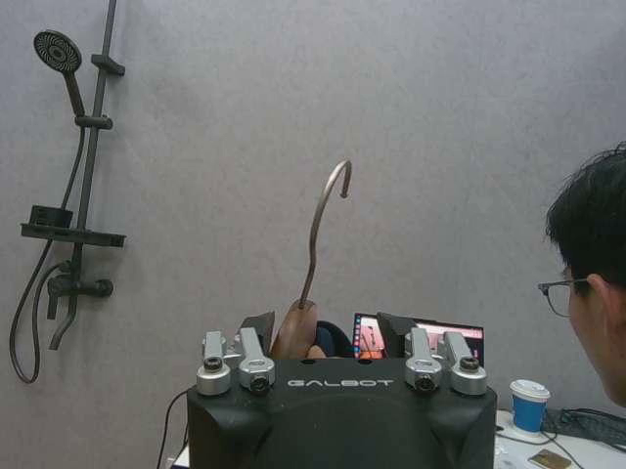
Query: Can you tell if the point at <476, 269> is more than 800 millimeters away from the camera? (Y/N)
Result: Y
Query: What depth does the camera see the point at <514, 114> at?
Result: About 1154 millimeters
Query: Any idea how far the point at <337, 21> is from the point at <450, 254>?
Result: About 811 millimeters
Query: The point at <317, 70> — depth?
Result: About 1202 millimeters
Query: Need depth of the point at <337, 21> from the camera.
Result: About 1202 millimeters
